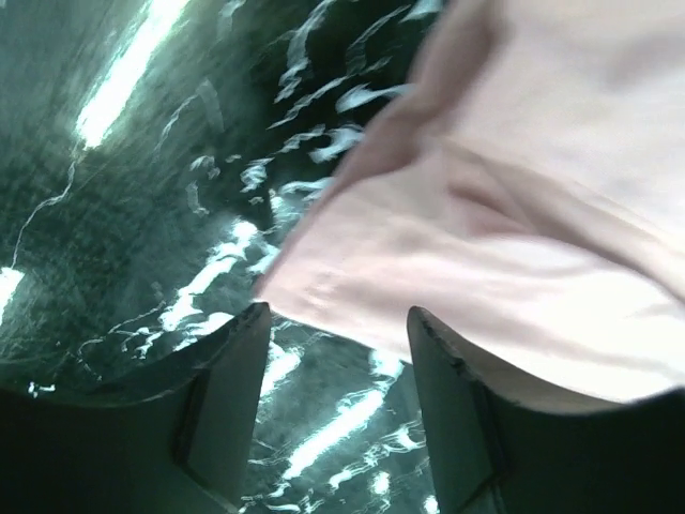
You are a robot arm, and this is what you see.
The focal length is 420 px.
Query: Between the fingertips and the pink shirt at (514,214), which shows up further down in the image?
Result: the fingertips
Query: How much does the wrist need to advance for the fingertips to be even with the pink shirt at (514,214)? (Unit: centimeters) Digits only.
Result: 4.5
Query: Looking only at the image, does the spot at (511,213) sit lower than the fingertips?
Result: no
